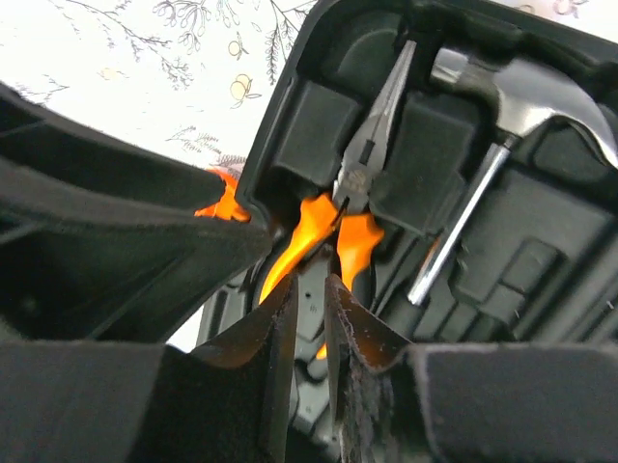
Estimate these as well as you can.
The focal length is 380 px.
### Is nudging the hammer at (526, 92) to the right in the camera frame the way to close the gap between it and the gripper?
no

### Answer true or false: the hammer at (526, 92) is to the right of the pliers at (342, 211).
true

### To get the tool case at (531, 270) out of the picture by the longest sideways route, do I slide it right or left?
left

